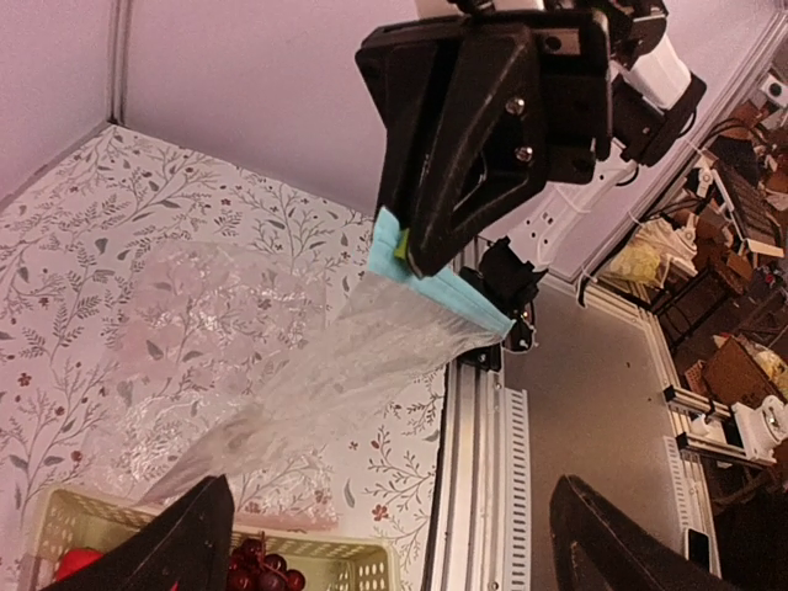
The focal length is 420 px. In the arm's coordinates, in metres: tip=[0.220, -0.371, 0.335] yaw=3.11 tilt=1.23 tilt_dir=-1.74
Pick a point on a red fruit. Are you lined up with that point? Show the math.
Red fruit: at (272, 560)
Spot straight below the gripper: (275, 568)
Offset right in the image ≈ 0.000 m
Offset up in the image ≈ 0.007 m
Image right, in the arm's axes = (cos(yaw), sin(yaw)) = (cos(3.11), sin(3.11)) = (-1.000, 0.032)
Image up, in the arm's axes = (-sin(yaw), cos(yaw)) = (-0.032, -1.000)
Move = offset right × image right + offset up × image up = 0.000 × (-1.000, 0.032) + 0.007 × (-0.032, -1.000) = (0.000, -0.007) m
Goal = tip + move = (0.220, -0.371) + (0.000, -0.007) = (0.220, -0.378) m
Length of the move = √(0.000² + (-0.007)²) = 0.007 m
Lined up (within 0.02 m)? 0.007 < 0.02, so yes
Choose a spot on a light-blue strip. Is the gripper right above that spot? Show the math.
Light-blue strip: at (452, 292)
Spot straight below the gripper: (275, 568)
Offset right in the image ≈ 0.023 m
Offset up in the image ≈ 0.074 m
Image right, in the arm's axes = (cos(yaw), sin(yaw)) = (cos(3.11), sin(3.11)) = (-1.000, 0.032)
Image up, in the arm's axes = (-sin(yaw), cos(yaw)) = (-0.032, -1.000)
Move = offset right × image right + offset up × image up = 0.023 × (-1.000, 0.032) + 0.074 × (-0.032, -1.000) = (-0.025, -0.073) m
Goal = tip + move = (0.220, -0.371) + (-0.025, -0.073) = (0.195, -0.444) m
Length of the move = √((-0.025)² + (-0.073)²) = 0.077 m
Lined up (within 0.02 m)? 0.077 ≥ 0.02, so no
